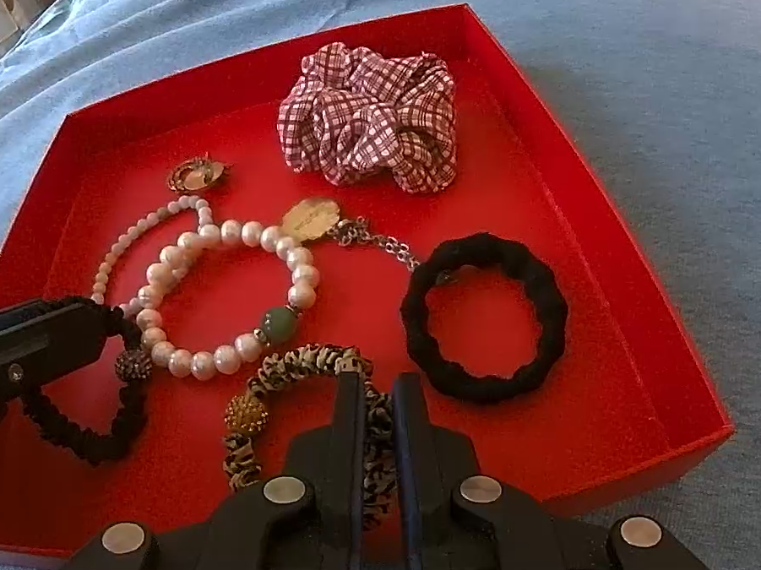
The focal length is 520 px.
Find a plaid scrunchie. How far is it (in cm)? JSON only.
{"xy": [372, 118], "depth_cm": 19.2}
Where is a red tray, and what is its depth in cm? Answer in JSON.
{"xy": [634, 371], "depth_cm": 14.3}
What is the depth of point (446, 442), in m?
0.10
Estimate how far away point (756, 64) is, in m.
0.23
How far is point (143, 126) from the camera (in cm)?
27.6
